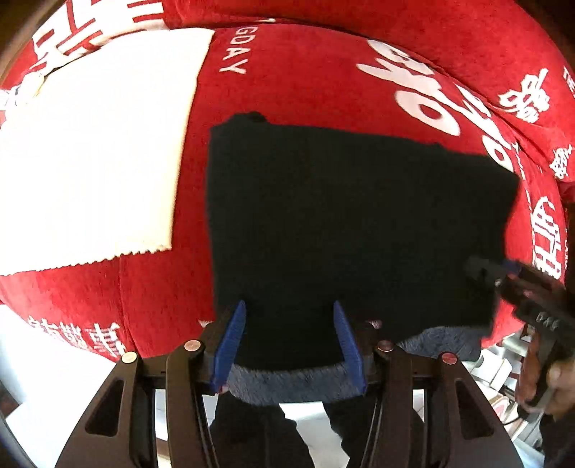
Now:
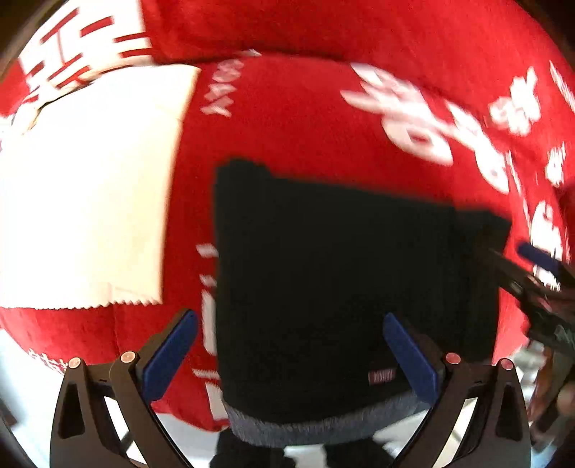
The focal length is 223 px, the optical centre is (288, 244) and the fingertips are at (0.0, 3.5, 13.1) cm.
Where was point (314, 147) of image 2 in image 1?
[325, 105]
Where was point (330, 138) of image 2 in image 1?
[339, 99]
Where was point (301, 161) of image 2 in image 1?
[310, 117]
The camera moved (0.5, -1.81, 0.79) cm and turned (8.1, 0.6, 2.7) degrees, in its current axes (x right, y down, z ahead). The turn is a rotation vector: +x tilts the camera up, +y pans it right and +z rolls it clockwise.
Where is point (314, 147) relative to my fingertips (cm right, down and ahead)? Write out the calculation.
In image 1: (325, 105)
Lens distortion: too large to triangulate
Estimated depth: about 22.1 cm
Right of the camera: about 2.8 cm
Down from the camera: about -10.3 cm
Offset = (right, down, depth) - fingertips = (2.8, -10.3, 22.1) - (0.0, 3.5, 13.1) = (2.8, -13.8, 9.0) cm
Is that point where the fingertips would close? no
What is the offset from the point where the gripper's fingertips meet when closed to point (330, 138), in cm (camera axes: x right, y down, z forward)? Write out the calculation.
In image 1: (339, 99)
Lens distortion: too large to triangulate
Estimated depth: about 22.6 cm
Right of the camera: about 4.7 cm
Down from the camera: about -11.8 cm
Offset = (right, down, depth) - fingertips = (4.7, -11.8, 22.6) - (0.0, 3.5, 13.1) = (4.7, -15.3, 9.5) cm
Is that point where the fingertips would close? no
